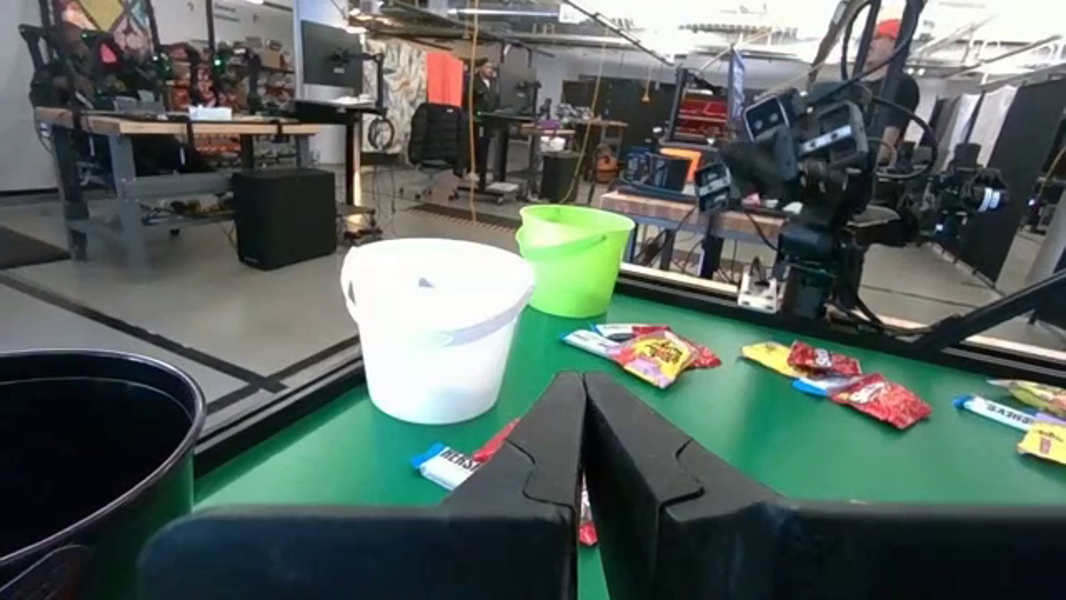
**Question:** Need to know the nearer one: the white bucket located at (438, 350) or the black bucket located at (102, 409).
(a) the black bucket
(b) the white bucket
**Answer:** a

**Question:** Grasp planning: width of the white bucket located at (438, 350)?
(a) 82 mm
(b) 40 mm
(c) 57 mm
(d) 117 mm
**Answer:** d

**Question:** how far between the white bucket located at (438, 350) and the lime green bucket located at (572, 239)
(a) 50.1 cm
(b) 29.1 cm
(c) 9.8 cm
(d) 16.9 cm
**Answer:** b

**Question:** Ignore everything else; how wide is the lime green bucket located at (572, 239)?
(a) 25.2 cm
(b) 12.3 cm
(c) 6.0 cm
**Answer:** b

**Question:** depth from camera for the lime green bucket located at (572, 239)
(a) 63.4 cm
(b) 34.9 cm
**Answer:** a

